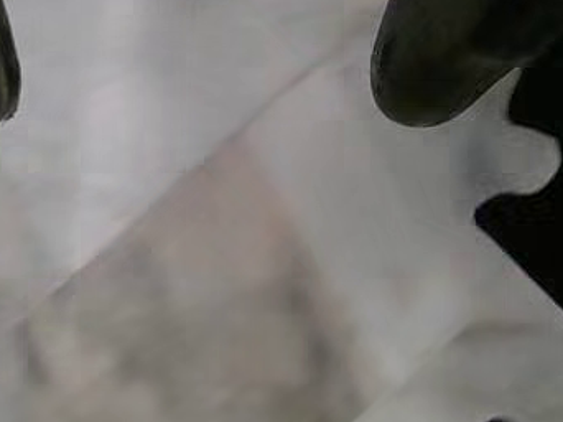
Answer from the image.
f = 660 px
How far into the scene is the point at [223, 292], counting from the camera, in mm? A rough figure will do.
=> Roughly 636mm.
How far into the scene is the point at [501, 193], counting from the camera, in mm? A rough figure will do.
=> Roughly 668mm.
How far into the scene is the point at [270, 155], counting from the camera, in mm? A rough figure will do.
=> Roughly 625mm.
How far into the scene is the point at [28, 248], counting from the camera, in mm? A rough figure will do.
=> Roughly 595mm.
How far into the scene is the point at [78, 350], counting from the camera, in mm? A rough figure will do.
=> Roughly 618mm.
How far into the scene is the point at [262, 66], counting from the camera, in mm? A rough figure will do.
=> Roughly 611mm.
